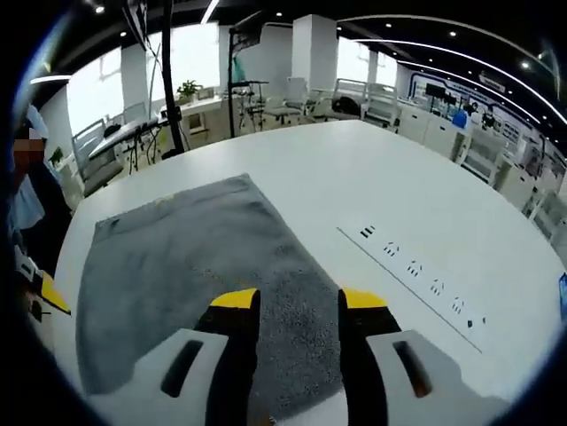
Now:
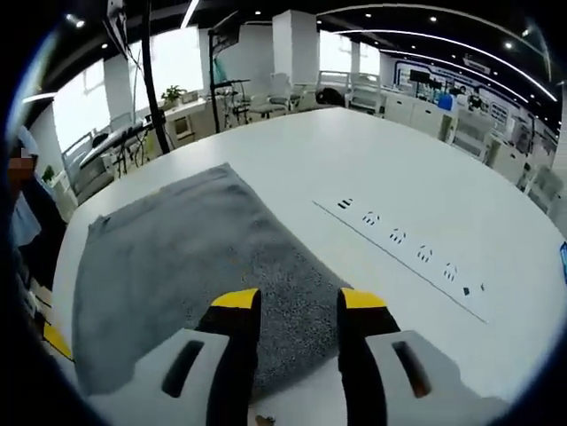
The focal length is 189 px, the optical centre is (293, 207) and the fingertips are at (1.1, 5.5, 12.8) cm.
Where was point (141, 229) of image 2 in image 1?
[153, 236]
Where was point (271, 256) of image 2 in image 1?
[296, 286]
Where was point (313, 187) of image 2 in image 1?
[330, 207]
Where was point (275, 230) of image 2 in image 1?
[300, 257]
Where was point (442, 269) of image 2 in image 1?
[451, 302]
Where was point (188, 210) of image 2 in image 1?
[205, 224]
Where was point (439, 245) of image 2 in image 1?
[450, 278]
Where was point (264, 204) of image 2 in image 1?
[288, 227]
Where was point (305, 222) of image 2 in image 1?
[329, 250]
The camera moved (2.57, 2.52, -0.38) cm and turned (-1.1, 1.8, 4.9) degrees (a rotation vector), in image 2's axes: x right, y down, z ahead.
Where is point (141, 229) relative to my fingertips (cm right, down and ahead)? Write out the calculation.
Match in image 1: (153, 236)
Lens distortion: too large to triangulate
Depth ≈ 21.8 cm
Right of the camera ≈ -23.4 cm
Down from the camera ≈ 3.4 cm
Offset = (right, down, depth) − fingertips = (-23.4, 3.4, 21.8) − (1.1, 5.5, 12.8) = (-24.5, -2.1, 9.0) cm
Between the fingers? no
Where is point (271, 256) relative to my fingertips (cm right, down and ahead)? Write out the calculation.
Match in image 1: (296, 286)
Lens distortion: small
With the camera's turn undone = (296, 286) rotated by (1.1, -1.8, -4.9) degrees = (297, 281)
Shift in x = 297 − 271 = 26 px
Pixels from centre = 297 − 293 = 4 px
Depth = (focal length × move right − pixels from centre × move ahead) / shift = (189 × 2.57 − 4 × (-0.38)) / 26 = (485.73 − (-1.52)) / 26 = 487.25 / 26 = 18.7 cm
Right of the camera ≈ -2.3 cm
Down from the camera ≈ 5.1 cm
Offset = (right, down, depth) − fingertips = (-2.3, 5.1, 18.7) − (1.1, 5.5, 12.8) = (-3.4, -0.4, 5.9) cm
Between the fingers? no
